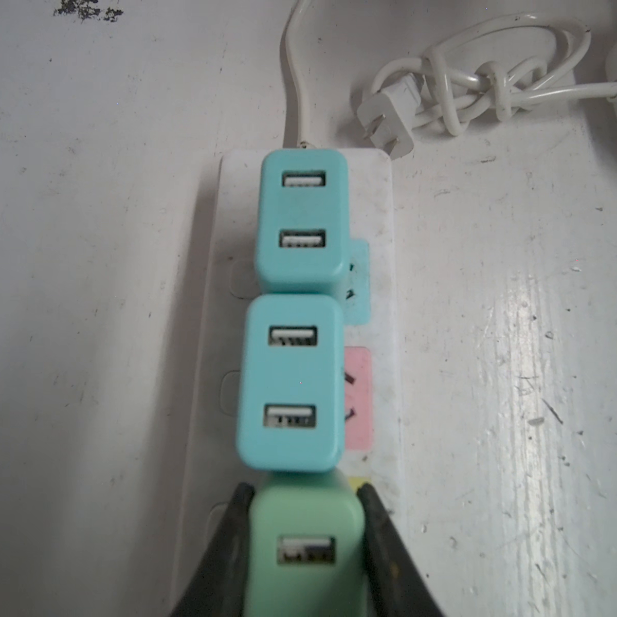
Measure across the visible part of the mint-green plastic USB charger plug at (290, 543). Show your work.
Physical size ≈ 2.4 cm
Opposite edges: (250, 543), (362, 543)
Apparent size = 362 − 250 = 112 px
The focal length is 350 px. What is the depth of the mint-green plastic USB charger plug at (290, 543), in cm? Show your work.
Distance = focal length × physical size / apparent size = 350 × 2.4 / 112 = 7.5 cm
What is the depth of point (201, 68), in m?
0.212
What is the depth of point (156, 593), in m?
0.138
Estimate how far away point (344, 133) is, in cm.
19.4
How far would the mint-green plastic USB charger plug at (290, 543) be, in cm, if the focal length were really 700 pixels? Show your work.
Distance = focal length × physical size / apparent size = 700 × 2.4 / 112 = 15.0 cm
